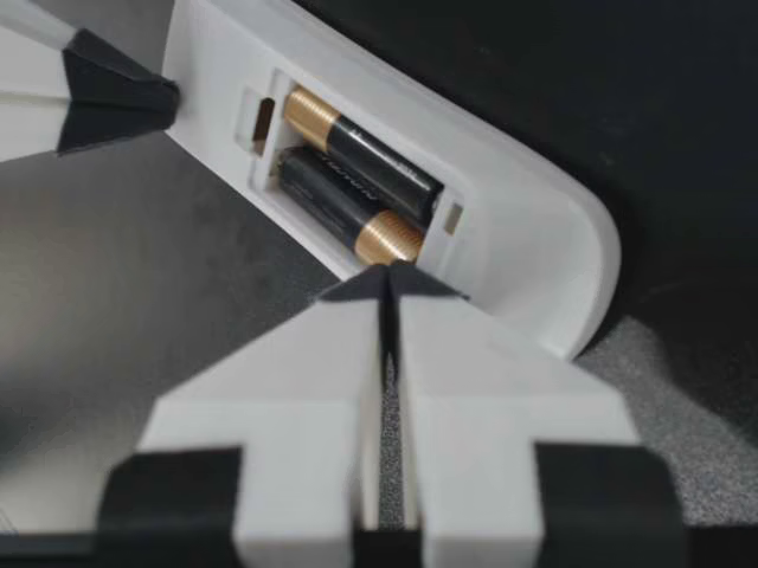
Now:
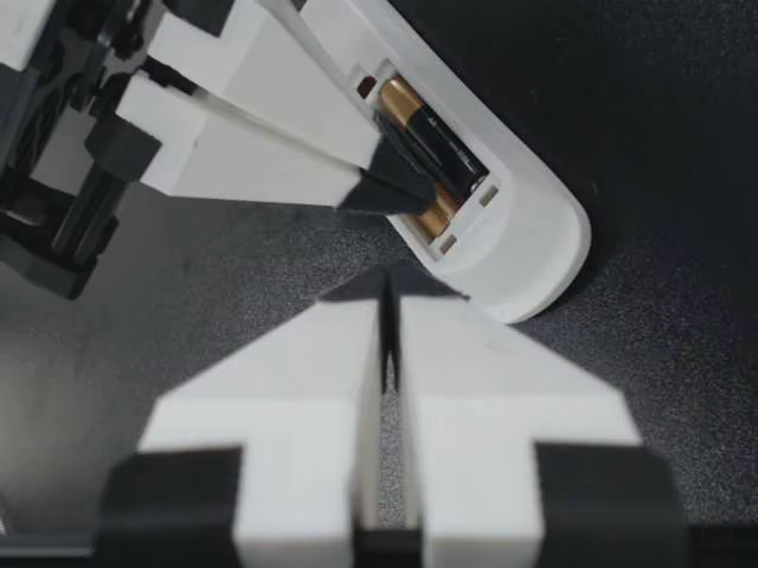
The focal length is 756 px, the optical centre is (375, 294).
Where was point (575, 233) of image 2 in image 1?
[590, 236]
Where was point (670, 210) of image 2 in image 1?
[722, 161]
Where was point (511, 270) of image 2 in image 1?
[517, 308]
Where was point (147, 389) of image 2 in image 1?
hidden
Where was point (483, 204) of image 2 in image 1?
[450, 231]
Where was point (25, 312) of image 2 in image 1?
[47, 445]
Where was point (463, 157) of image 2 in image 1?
[408, 173]
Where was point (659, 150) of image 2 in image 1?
[678, 78]
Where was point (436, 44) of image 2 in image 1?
[344, 24]
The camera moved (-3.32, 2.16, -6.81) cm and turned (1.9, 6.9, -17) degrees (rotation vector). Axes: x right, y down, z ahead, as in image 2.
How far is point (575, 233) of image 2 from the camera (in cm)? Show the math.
In image 1: (590, 236)
Lens distortion: small
With the camera's turn undone = (590, 236) rotated by (-1.9, -6.9, 17) degrees = (499, 312)
Parallax in y = 312 − 233 = 79 px
Pixels from centre = 312 − 294 = 18 px
Depth = (focal length × move down − pixels from centre × move ahead) / parallax = (756 × 2.16 − 18 × (-6.81)) / 79 = (1632.96 − (-122.58)) / 79 = 1755.54 / 79 = 22.2 cm
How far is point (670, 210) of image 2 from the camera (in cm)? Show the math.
In image 1: (722, 161)
Lens distortion: small
With the camera's turn undone = (722, 161) rotated by (-1.9, -6.9, 17) degrees = (636, 281)
Parallax in y = 281 − 210 = 71 px
Pixels from centre = 281 − 294 = -13 px
Depth = (focal length × move down − pixels from centre × move ahead) / parallax = (756 × 2.16 − (-13) × (-6.81)) / 71 = (1632.96 − 88.53) / 71 = 1544.43 / 71 = 21.8 cm
